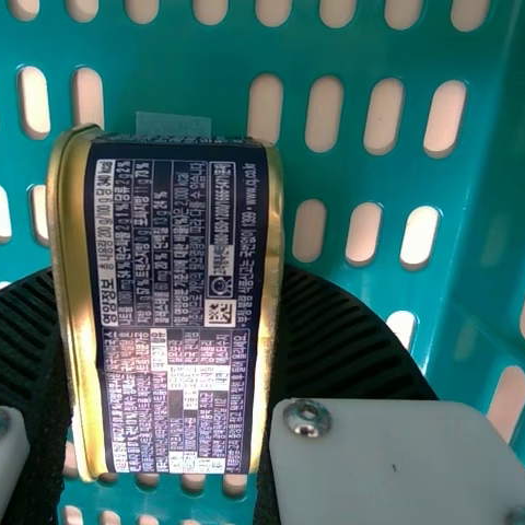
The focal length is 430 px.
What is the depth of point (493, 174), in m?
0.124
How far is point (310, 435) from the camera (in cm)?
6.6
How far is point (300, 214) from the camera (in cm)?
13.5
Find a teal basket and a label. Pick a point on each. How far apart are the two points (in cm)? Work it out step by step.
Teal basket: pixel (439, 166), depth ≈ 12.8 cm
Label: pixel (176, 212), depth ≈ 8.9 cm
Gap in the image plane ≈ 7.9 cm
Depth gap = 12.8 - 8.9 = 3.9 cm
Straight-line distance = √(gap in the image plane² + depth gap²) = √(7.9² + 3.9²) = 8.8 cm
